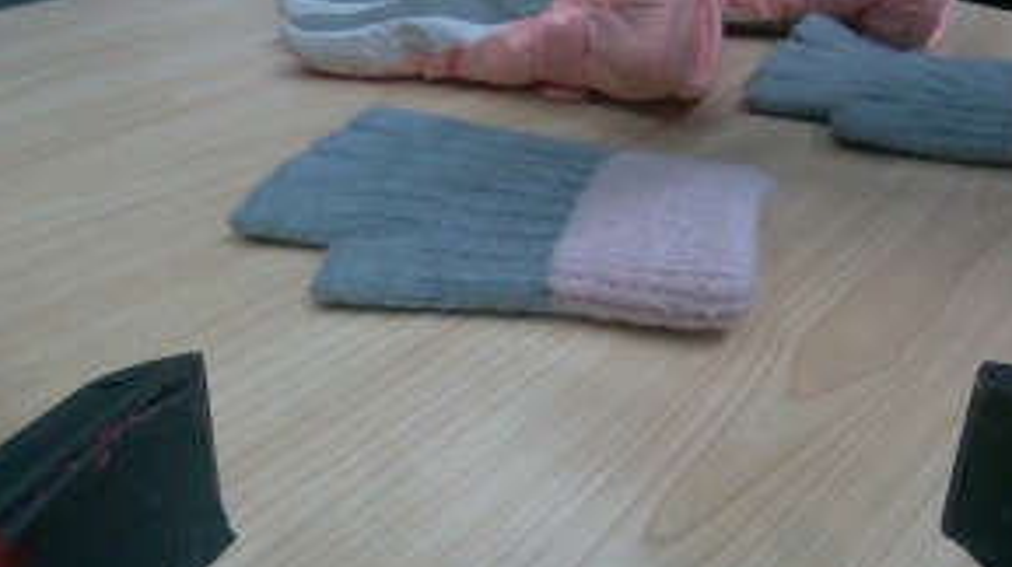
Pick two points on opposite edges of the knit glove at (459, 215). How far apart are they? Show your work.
Real size ≈ 15.4 cm
Edge pixels: (248, 195), (754, 245)
Apparent size = √((754 - 248)² + (245 - 195)²) = 508 px
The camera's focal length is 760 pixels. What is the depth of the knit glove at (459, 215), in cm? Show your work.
Depth = focal length × real size / apparent size = 760 × 15.4 / 508 = 23.0 cm
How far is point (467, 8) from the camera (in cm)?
31.5
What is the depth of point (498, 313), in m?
0.209
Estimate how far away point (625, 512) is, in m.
0.157
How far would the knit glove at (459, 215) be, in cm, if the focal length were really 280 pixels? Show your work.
Depth = focal length × real size / apparent size = 280 × 15.4 / 508 = 8.5 cm
